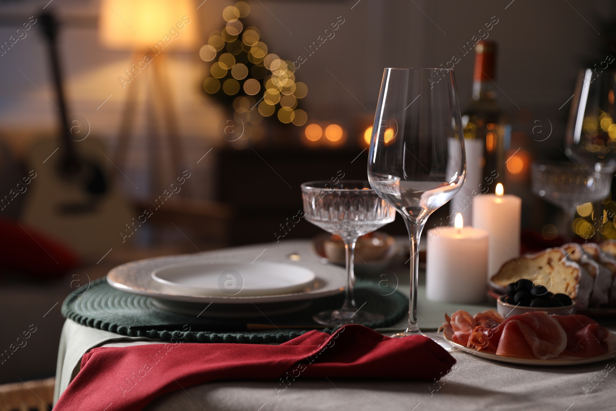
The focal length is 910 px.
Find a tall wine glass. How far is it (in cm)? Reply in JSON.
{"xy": [417, 151], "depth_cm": 94.9}
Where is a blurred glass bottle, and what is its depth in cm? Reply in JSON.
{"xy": [482, 132], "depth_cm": 134.4}
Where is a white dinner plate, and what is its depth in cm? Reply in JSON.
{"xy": [155, 289], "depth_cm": 110.2}
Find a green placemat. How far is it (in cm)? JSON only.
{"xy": [212, 330], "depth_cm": 101.9}
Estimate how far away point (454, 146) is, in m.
0.95
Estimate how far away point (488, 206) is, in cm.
125.7
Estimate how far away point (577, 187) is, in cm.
131.2
